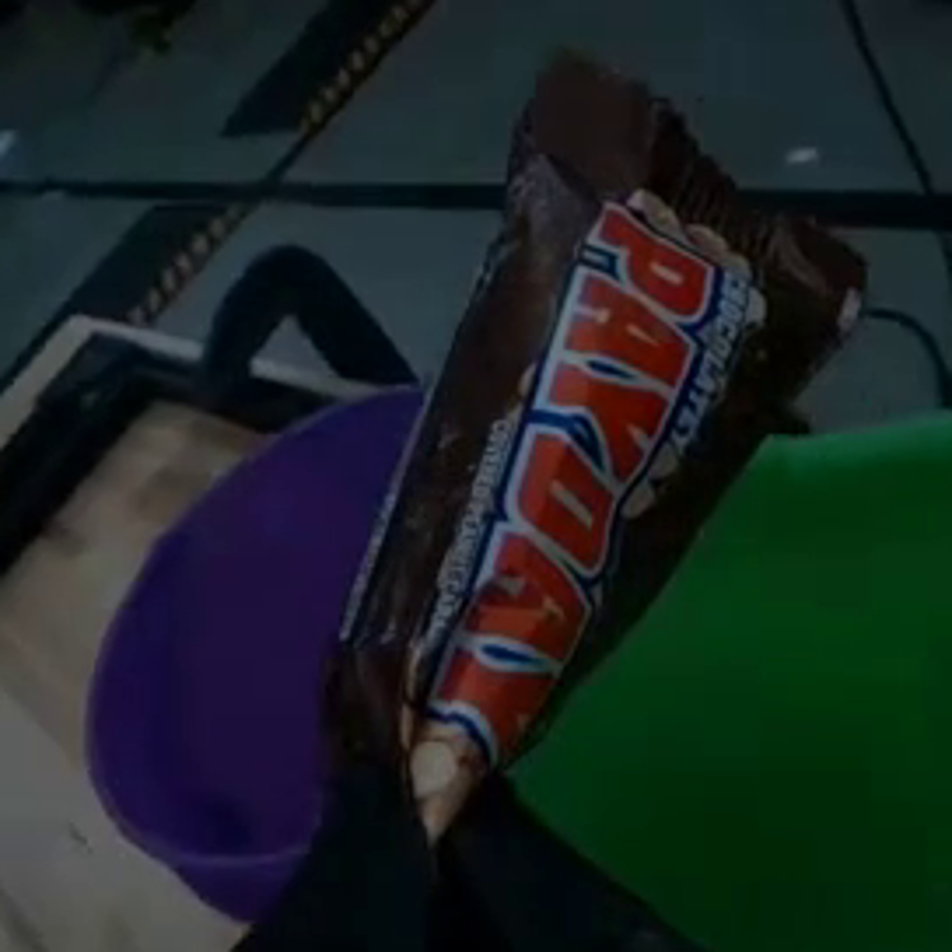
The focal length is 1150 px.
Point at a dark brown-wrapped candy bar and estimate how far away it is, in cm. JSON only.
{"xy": [656, 320], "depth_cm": 10.3}
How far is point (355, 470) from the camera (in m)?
0.330
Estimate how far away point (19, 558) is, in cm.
64.3
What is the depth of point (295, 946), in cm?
6.9
